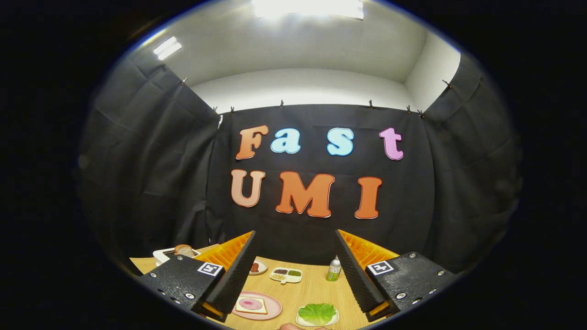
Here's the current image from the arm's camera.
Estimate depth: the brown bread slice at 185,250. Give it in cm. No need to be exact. Around 36 centimeters.
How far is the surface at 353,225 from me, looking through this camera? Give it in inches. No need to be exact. Around 34 inches.
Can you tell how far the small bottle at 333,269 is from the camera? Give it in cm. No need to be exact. Around 54 centimeters.
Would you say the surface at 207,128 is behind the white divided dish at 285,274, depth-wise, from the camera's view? Yes.
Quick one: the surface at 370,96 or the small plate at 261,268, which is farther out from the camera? The surface at 370,96.
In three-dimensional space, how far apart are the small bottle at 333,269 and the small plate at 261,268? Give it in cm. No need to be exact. Around 40 centimeters.
